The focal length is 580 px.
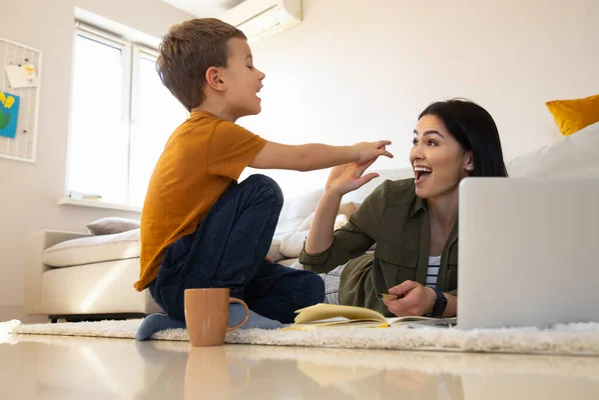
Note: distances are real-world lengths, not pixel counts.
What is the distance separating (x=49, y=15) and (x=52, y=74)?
1.41 ft

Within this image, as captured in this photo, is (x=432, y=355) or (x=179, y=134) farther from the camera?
(x=179, y=134)

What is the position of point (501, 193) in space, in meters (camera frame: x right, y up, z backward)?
(0.32, 0.01, -0.91)

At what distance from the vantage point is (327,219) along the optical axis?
1.51m

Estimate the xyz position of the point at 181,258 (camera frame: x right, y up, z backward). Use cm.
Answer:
(-27, -13, -133)

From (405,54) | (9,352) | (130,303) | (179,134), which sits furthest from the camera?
(405,54)

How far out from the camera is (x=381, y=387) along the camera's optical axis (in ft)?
1.84

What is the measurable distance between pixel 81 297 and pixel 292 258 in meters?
1.28

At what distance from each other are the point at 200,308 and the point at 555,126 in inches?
98.9

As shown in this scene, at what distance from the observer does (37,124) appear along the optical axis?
13.2 ft

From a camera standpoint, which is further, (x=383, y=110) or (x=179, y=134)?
(x=383, y=110)

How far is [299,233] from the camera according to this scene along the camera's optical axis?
2.86 m

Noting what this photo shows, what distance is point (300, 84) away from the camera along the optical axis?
177 inches

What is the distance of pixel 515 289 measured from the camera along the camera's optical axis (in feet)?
2.97

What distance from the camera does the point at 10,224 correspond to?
382 centimetres

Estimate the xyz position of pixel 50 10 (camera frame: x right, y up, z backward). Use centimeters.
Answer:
(-180, 136, -420)

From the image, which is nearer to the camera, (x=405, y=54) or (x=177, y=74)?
(x=177, y=74)

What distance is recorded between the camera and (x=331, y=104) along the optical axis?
13.9 feet

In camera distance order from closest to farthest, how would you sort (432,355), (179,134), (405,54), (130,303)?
(432,355)
(179,134)
(130,303)
(405,54)

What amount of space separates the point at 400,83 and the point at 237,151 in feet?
8.71

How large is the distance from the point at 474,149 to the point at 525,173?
31.3 inches

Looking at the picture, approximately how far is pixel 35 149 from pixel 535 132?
319cm

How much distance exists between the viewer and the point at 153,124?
5.05m
